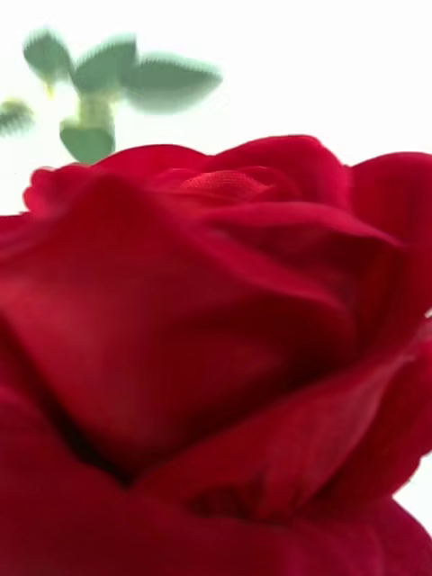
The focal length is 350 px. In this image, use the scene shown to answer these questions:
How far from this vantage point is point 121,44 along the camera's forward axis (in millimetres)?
219

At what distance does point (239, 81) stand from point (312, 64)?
0.172 ft

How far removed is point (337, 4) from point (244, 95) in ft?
0.299

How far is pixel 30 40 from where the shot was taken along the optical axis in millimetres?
212

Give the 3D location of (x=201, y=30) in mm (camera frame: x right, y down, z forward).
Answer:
(-8, -168, 227)

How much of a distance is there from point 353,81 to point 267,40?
65mm

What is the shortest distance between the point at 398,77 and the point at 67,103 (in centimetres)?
22.5

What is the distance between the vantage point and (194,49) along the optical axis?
0.227 metres

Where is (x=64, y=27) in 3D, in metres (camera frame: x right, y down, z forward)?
(-0.093, -0.162, 0.216)

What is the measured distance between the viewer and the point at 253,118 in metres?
0.235

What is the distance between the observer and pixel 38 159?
21.8cm

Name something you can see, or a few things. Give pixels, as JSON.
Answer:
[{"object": "red rose", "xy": [217, 360]}]

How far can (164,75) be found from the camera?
0.734 ft

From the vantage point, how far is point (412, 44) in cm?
24.5

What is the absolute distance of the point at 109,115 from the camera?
22.2 cm
